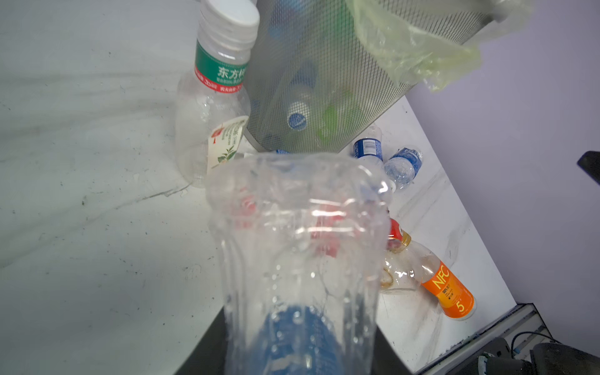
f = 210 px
Query: Quick check: the orange-label bottle wider than 70mm? (yes/no)
Result: no
Query: How long is the orange-label bottle, measured along its longest visible side? Answer in millimetres. A rough figure will do.
Result: 78mm
